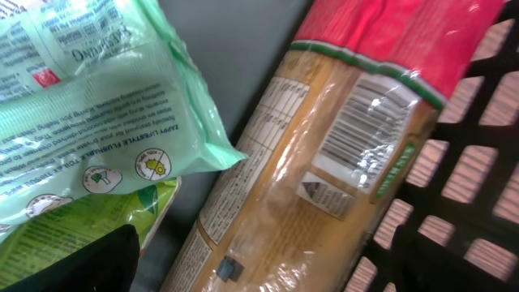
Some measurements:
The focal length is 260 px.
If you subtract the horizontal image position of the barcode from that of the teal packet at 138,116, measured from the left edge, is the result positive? no
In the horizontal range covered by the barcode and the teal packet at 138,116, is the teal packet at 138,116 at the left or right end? left
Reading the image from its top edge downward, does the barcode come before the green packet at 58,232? yes
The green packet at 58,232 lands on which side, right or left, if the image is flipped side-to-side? right
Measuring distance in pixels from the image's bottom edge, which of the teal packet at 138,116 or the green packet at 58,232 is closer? the green packet
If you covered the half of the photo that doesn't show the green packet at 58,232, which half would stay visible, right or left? left
